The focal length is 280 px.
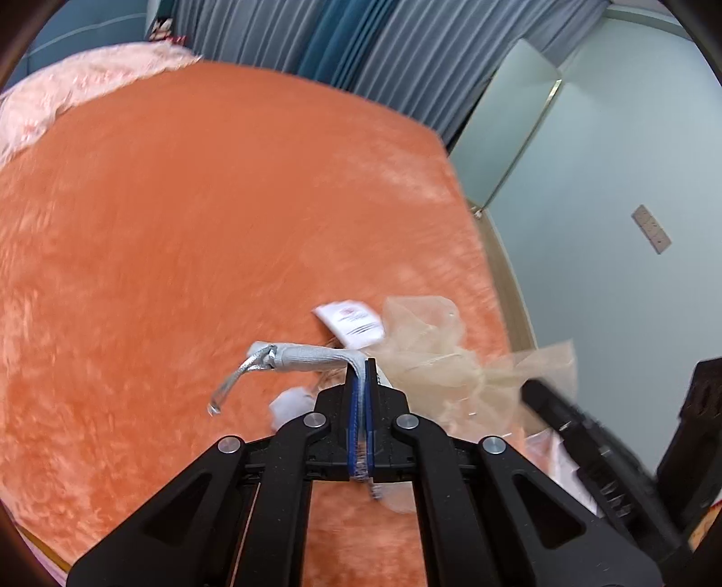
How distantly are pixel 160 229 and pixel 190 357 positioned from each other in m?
0.208

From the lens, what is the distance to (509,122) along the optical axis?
1.496 metres

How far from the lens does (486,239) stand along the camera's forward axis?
5.805 ft

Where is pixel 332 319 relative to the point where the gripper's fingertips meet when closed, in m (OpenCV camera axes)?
(-0.033, -0.005, 0.188)

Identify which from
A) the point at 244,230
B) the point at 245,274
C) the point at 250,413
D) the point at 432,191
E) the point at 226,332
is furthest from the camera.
the point at 432,191

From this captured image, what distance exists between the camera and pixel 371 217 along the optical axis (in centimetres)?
51.6

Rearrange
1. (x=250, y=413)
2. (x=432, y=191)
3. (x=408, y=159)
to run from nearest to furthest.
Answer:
(x=250, y=413), (x=432, y=191), (x=408, y=159)

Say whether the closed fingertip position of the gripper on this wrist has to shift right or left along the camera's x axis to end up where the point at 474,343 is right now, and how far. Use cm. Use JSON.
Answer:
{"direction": "right", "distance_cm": 18.5}

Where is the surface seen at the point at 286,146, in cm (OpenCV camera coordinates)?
(-17.6, -34.4, 57.1)

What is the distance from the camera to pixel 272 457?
6.2 centimetres

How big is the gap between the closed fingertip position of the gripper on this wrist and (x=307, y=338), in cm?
20.4

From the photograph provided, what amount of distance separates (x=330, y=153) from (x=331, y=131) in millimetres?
161

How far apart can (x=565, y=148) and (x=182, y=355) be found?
1.993 m

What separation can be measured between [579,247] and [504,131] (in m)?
1.054

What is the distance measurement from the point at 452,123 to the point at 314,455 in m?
2.021

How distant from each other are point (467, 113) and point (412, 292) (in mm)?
1736

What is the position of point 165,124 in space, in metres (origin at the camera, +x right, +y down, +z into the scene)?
(-0.497, -0.429, 0.475)

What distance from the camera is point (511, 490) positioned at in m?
0.048

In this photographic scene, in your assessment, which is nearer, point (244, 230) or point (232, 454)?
point (232, 454)

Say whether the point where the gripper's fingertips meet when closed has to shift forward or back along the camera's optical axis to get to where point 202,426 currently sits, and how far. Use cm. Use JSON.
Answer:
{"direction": "forward", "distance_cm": 8.5}

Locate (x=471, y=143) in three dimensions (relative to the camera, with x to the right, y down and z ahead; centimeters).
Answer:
(78.3, -106.7, 166.9)

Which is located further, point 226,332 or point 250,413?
point 226,332

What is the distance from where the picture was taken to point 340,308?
13.62 inches

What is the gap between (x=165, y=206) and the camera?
13.65 inches

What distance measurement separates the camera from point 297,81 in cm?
102.0

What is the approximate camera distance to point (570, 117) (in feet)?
3.760

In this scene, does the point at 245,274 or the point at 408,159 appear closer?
the point at 245,274
